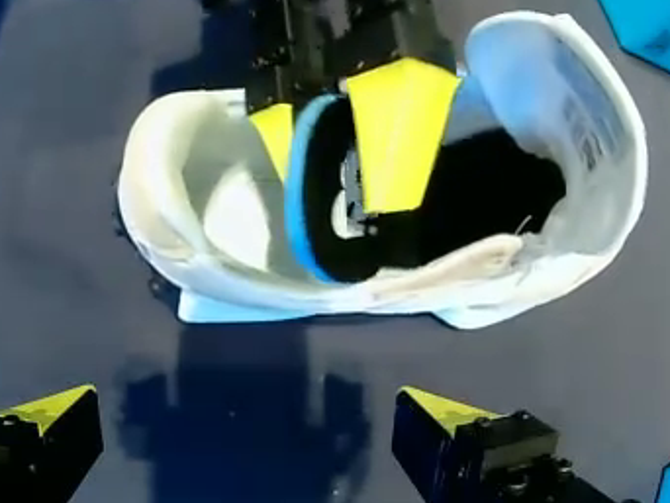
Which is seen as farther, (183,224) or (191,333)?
(191,333)

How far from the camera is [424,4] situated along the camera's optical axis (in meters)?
0.096

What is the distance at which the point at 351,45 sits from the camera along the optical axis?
104 mm

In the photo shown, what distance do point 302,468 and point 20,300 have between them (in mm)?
190

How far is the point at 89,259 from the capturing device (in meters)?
0.199

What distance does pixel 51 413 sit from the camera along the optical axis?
0.069 meters

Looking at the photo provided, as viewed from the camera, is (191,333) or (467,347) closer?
(191,333)

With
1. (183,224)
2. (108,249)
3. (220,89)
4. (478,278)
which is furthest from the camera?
(220,89)

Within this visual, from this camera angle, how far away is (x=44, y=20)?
0.210 metres

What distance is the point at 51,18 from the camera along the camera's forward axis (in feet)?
0.695

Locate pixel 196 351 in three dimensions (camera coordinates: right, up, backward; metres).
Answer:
(-0.071, -0.053, -0.204)

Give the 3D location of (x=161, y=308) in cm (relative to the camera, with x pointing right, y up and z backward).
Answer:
(-9.1, -3.1, -20.3)

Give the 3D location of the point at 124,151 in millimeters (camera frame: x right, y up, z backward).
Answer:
(-120, 59, -211)

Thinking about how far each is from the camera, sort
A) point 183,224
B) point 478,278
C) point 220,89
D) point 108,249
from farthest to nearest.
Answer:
1. point 220,89
2. point 108,249
3. point 478,278
4. point 183,224

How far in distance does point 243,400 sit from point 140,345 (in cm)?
6.3

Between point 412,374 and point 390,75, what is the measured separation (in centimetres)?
17.3

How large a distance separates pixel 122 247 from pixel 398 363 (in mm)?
166

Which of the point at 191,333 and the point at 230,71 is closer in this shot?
the point at 191,333

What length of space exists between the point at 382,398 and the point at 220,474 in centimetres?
9.9

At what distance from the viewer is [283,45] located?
13.3 centimetres

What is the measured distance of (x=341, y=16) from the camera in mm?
251

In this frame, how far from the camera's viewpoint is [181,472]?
193 mm

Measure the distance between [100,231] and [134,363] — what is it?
0.249 ft
